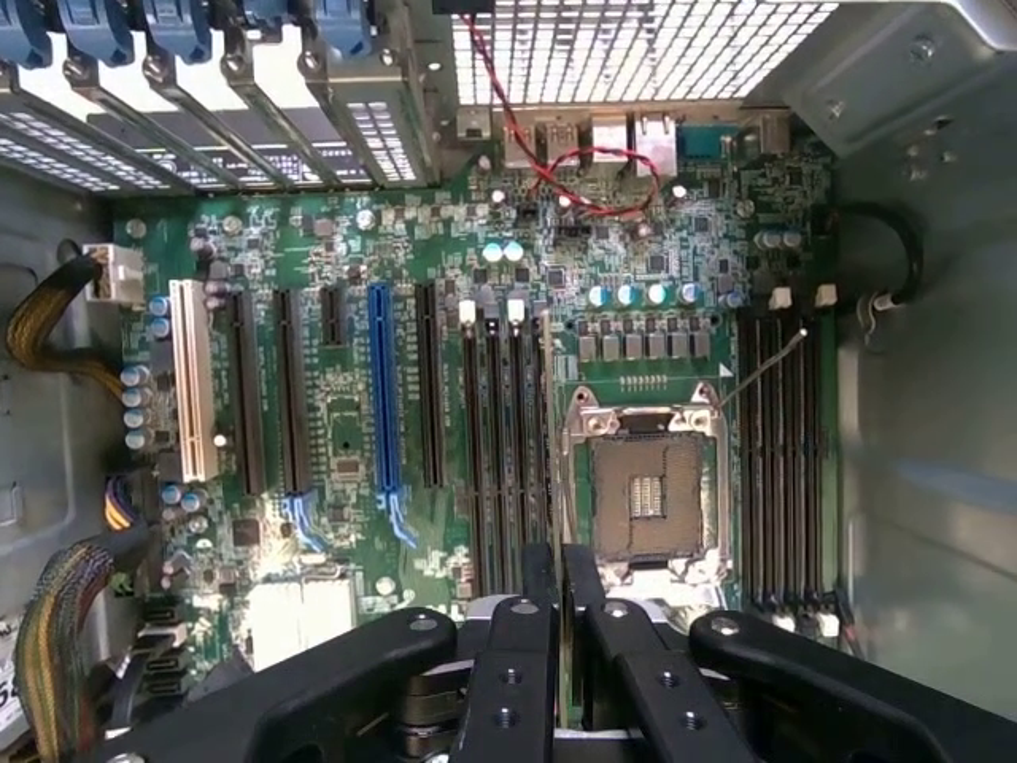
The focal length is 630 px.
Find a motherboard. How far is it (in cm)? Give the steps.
Location: (393, 388)
Edges: (125, 436), (831, 368)
Apparent span = √((831 − 125)² + (436 − 368)²) = 709 px
True span ≈ 31.9 cm
Depth = focal length × true span ÷ apparent span = 630 × 31.9 ÷ 709 = 28.3 cm
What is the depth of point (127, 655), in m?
0.275
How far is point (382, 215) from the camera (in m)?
0.279
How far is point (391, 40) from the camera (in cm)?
16.6
